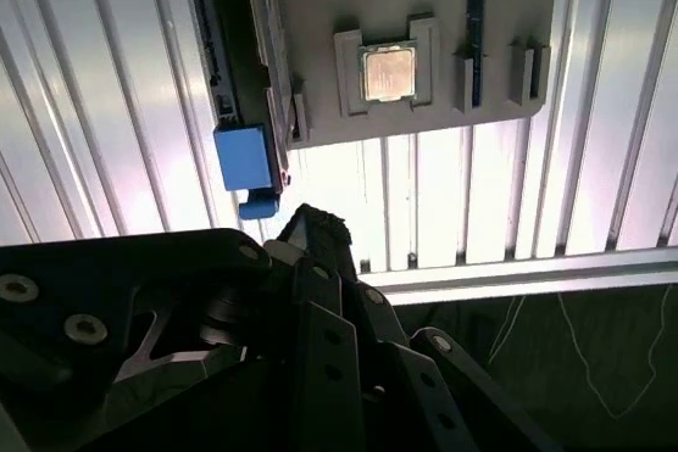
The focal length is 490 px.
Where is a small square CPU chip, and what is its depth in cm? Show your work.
Location: (389, 62)
Edges: (387, 44), (392, 100)
Size in pixels = sqrt((392 - 387)^2 + (100 - 44)^2) = 56 px
Physical size: about 3.5 cm
Depth = focal length * physical size / size in pixels = 490 * 3.5 / 56 = 30.6 cm
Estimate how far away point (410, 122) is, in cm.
34.0
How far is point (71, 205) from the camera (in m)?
0.400
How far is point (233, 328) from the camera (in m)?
0.109
